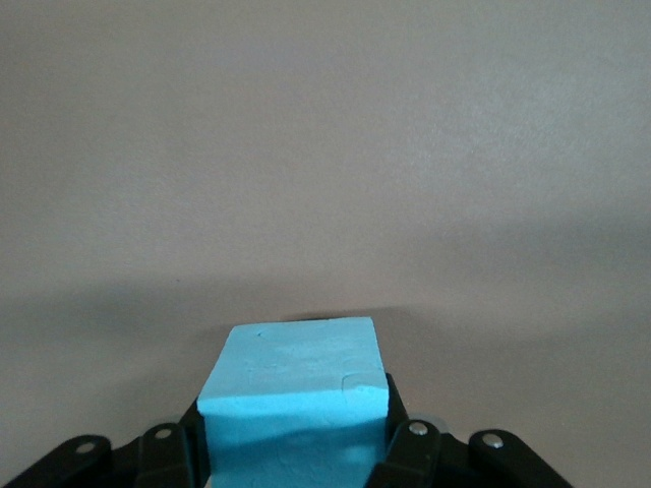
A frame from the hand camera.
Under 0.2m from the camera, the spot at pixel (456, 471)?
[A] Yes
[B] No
A
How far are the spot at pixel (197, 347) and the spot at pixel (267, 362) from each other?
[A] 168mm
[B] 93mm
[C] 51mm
B
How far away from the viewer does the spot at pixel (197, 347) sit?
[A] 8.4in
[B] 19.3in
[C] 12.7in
A
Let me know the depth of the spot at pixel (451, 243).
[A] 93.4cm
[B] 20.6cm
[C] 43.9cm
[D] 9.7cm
B
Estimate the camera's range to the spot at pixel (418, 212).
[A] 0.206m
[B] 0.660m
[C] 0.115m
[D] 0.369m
A
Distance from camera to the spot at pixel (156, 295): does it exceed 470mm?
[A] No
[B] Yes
A
